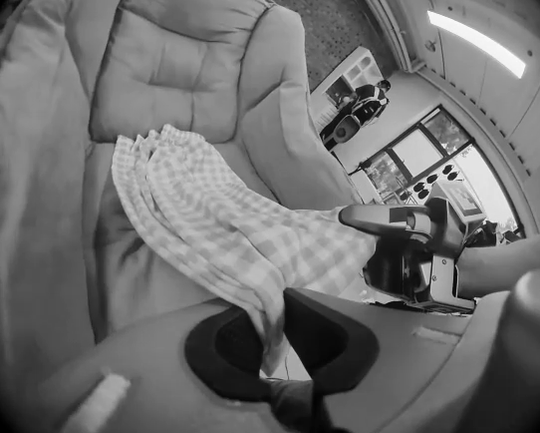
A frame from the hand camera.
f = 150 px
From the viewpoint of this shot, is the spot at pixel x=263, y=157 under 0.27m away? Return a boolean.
False
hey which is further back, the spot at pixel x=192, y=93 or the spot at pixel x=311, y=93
The spot at pixel x=311, y=93.
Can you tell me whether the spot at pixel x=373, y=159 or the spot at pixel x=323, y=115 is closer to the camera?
The spot at pixel x=323, y=115.
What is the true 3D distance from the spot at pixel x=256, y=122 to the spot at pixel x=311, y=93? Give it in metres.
2.93m.
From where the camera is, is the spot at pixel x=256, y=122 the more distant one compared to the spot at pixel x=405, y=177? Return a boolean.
False
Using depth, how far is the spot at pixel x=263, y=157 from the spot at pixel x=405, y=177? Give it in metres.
3.22m.
